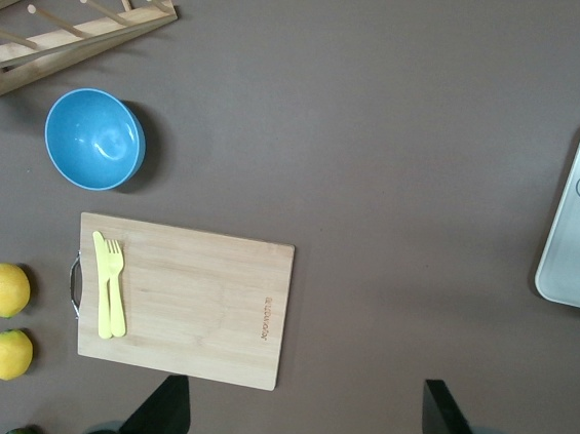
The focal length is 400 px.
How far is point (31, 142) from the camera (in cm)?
60.1
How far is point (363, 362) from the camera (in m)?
0.63
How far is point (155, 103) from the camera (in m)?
0.58
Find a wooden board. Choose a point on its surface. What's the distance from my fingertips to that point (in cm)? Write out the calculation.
Where the fingertips would meet: pixel (306, 400), depth ≈ 16.4 cm
Wooden board: pixel (206, 292), depth ≈ 61.4 cm
Ahead = object depth - fingertip depth = 61.4 - 16.4 = 45.0 cm
Right of the fingertips ≈ -18.2 cm
Down from the fingertips ≈ 0.3 cm
Straight-line distance = √(ahead² + right² + down²) = √(45.0² + (-18.2)² + 0.3²) = 48.5 cm
